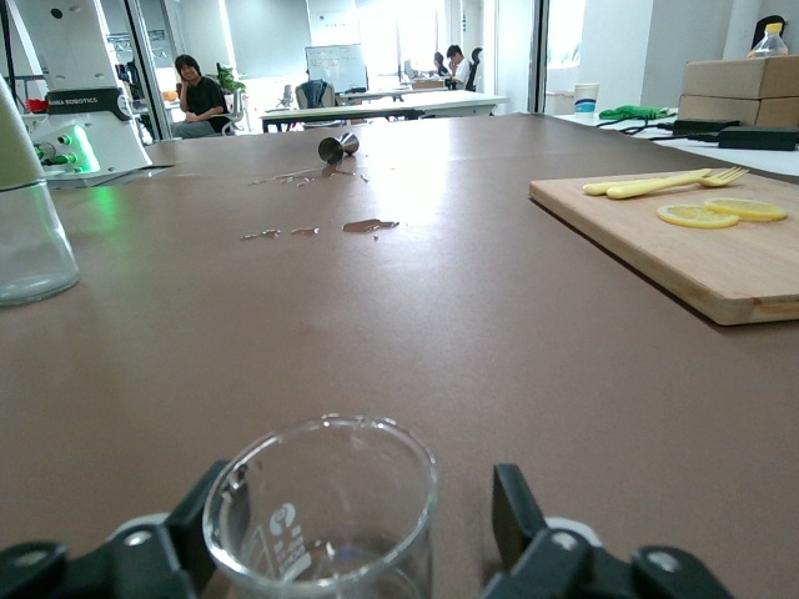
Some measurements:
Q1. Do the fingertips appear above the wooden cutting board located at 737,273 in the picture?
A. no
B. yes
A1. A.

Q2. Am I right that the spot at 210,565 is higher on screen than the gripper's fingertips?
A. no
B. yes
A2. A.

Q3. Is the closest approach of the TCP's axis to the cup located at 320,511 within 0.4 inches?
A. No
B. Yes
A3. A.

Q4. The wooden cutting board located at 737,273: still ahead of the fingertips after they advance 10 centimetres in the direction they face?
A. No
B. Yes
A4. B.

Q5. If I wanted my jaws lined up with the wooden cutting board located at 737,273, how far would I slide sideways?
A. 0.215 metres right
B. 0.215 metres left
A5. A.

